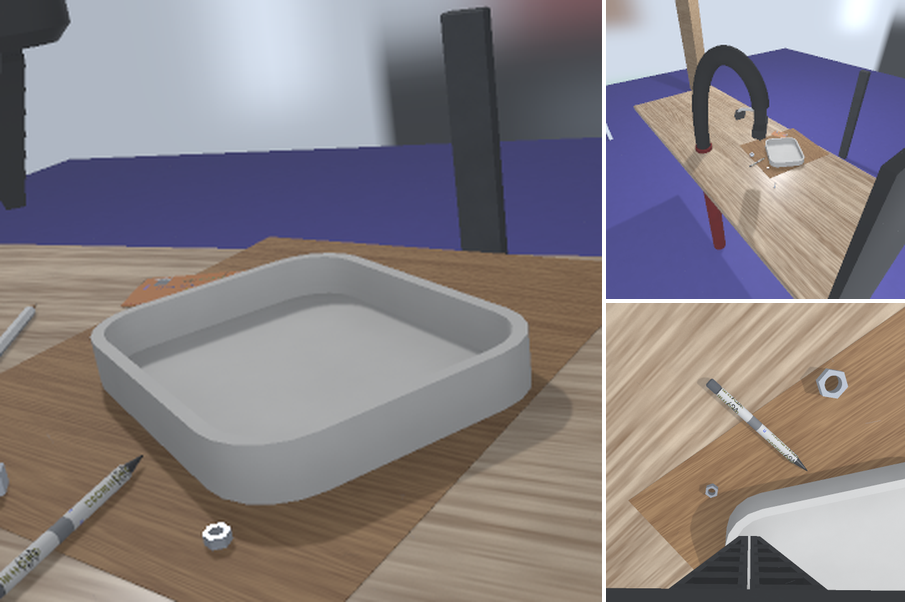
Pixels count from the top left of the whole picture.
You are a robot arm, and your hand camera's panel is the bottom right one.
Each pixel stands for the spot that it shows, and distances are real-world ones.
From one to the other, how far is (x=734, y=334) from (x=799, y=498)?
0.427 ft

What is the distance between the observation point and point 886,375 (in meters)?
0.252

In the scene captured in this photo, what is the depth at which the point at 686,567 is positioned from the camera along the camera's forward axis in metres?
0.304

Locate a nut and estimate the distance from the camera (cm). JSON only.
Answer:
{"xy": [711, 494], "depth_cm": 27.7}

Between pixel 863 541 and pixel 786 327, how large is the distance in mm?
192

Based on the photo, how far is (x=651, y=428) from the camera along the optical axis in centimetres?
26.0

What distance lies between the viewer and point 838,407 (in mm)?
259

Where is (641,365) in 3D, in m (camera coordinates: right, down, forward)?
(-0.083, -0.063, 0.244)

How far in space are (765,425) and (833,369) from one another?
66 millimetres

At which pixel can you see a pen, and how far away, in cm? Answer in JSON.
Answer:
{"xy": [754, 423], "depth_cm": 25.3}

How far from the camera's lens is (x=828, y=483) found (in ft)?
0.886

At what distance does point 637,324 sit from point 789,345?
0.353 feet

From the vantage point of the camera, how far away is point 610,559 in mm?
298

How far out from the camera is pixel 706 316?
0.234 meters

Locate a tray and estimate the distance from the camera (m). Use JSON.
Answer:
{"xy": [862, 528], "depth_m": 0.293}

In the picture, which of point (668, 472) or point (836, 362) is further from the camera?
point (668, 472)

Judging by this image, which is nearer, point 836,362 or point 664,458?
point 836,362

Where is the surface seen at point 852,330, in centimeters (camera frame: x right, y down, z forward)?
(7.0, -8.8, 24.1)

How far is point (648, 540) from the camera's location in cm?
29.3
